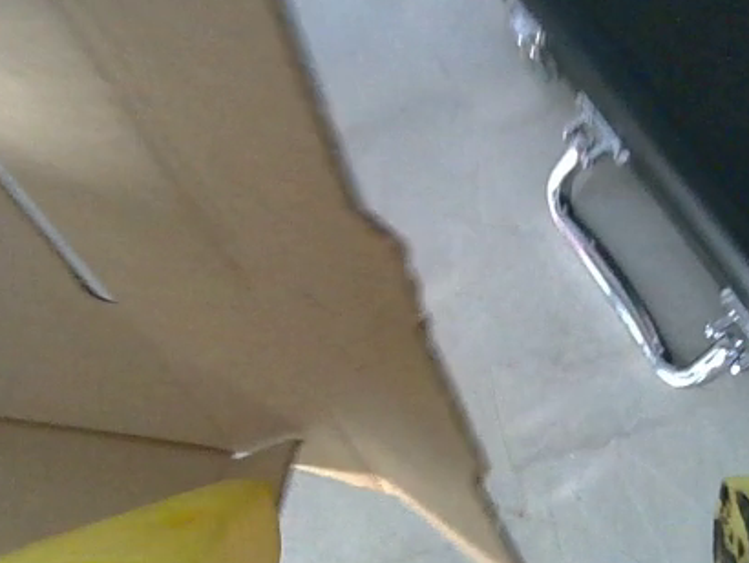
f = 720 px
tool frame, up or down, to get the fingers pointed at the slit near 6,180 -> Up
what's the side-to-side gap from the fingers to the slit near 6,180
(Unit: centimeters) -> Left by 7.4 cm
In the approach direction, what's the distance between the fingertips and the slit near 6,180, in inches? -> 1.3 in
